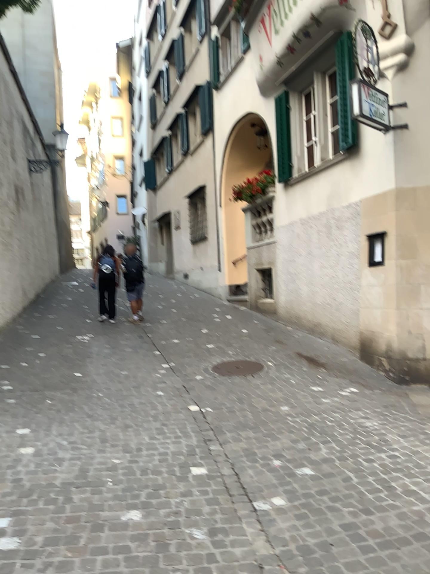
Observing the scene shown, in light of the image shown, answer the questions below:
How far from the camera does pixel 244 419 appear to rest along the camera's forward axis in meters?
4.32

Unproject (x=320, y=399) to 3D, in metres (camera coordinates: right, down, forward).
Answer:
(1.08, 1.20, 4.82)

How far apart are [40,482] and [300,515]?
1.63m

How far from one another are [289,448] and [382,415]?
3.84 ft

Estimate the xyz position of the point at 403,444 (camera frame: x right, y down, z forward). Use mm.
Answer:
(1436, 1238, 3611)

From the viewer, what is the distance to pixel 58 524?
2.54 metres

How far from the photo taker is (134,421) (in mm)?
4234

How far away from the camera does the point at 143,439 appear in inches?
150

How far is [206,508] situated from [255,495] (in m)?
0.34

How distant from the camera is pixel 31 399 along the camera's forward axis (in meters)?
4.84

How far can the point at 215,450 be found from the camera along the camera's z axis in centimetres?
362

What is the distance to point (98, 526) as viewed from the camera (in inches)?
99.7

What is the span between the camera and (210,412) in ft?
14.8

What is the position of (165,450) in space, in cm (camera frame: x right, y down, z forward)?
(-37, 128, 360)

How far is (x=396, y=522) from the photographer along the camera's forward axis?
2.53 meters
